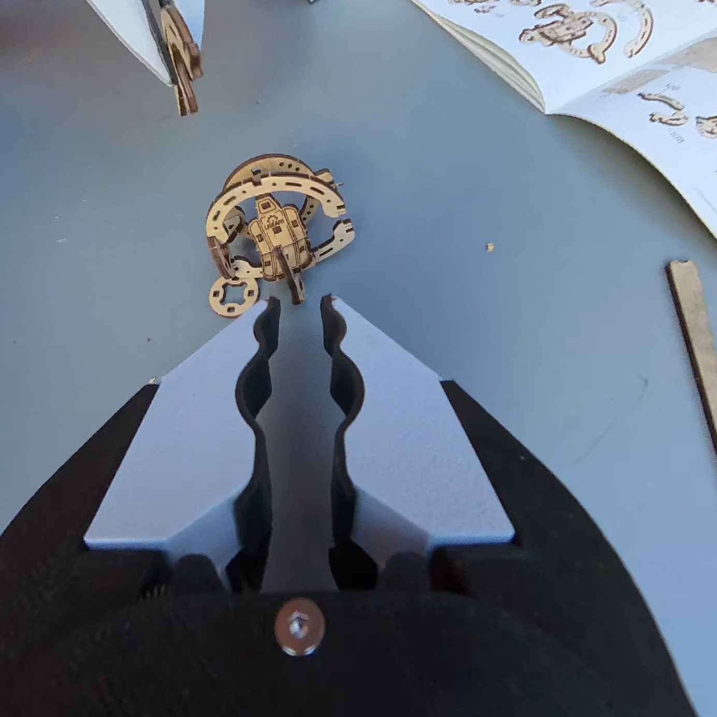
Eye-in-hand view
i need the depth for pixel column 109, row 564
a. 16.5 cm
b. 9.8 cm
c. 27.9 cm
d. 5.8 cm
d. 5.8 cm
Give the depth of pixel column 80, row 133 relative to the camera.
a. 21.6 cm
b. 9.9 cm
a. 21.6 cm
Range to pixel column 165, row 100?
a. 2.3 cm
b. 10.4 cm
c. 22.2 cm
d. 4.8 cm
c. 22.2 cm
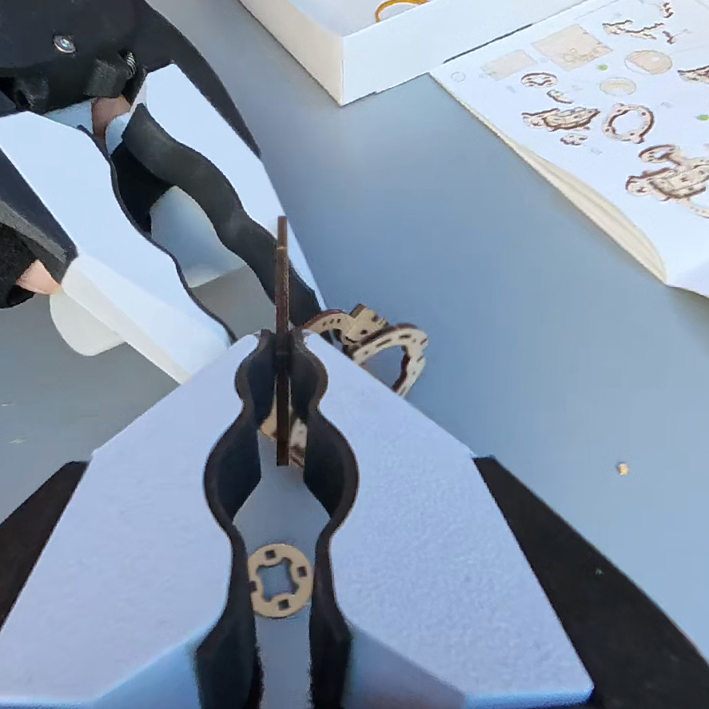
i need the depth for pixel column 143, row 288
a. 29.4 cm
b. 16.4 cm
b. 16.4 cm
Give the depth of pixel column 152, row 382 relative to the camera.
a. 22.9 cm
b. 10.5 cm
c. 4.8 cm
a. 22.9 cm
Range to pixel column 154, row 89?
a. 5.7 cm
b. 10.6 cm
c. 19.7 cm
c. 19.7 cm
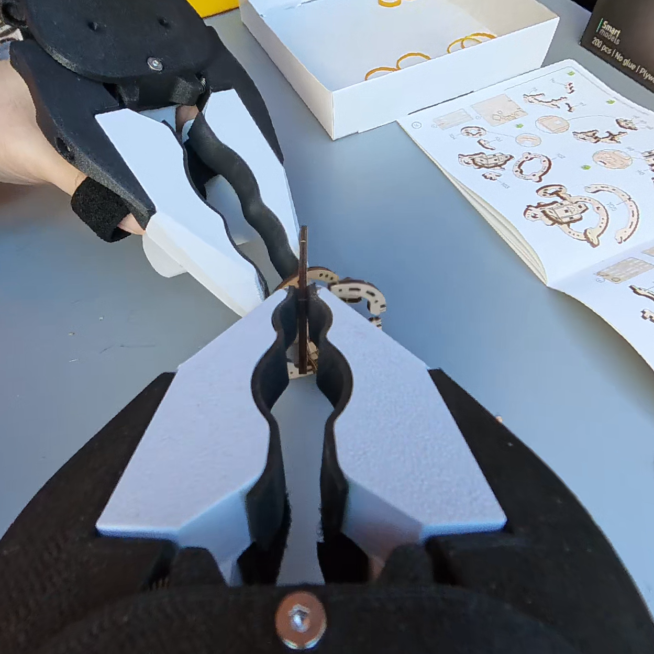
i need the depth for pixel column 344, row 503
a. 10.9 cm
b. 7.1 cm
b. 7.1 cm
Give the depth of pixel column 497, row 521 relative to the camera.
a. 3.8 cm
b. 6.6 cm
b. 6.6 cm
Range to pixel column 610, row 284?
a. 20.9 cm
b. 43.2 cm
a. 20.9 cm
